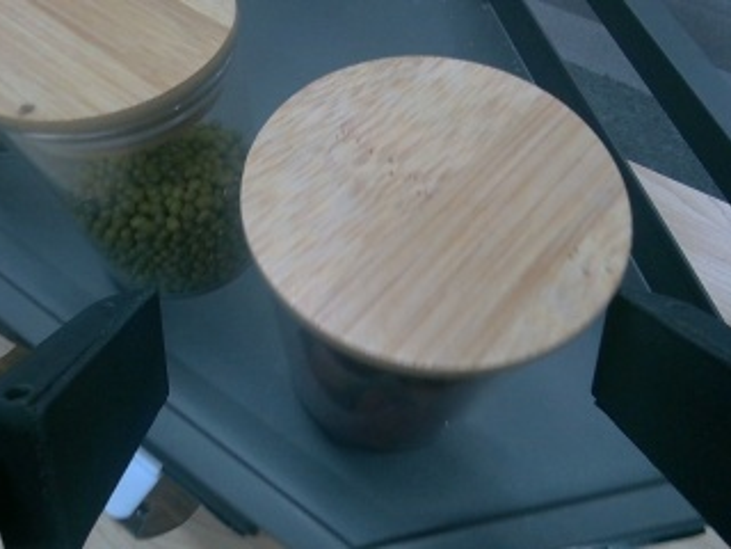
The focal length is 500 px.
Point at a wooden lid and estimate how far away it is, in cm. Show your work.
Pixel: (432, 197)
Opposite edges: (243, 217), (629, 217)
Size in pixels = 629 - 243 = 386 px
Actual size ≈ 6.3 cm
Depth = focal length * actual size / size in pixels = 500 * 6.3 / 386 = 8.2 cm
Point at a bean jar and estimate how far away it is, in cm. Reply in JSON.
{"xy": [90, 74], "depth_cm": 9.8}
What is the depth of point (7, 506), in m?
0.06
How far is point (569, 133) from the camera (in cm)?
8.9
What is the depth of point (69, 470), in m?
0.07
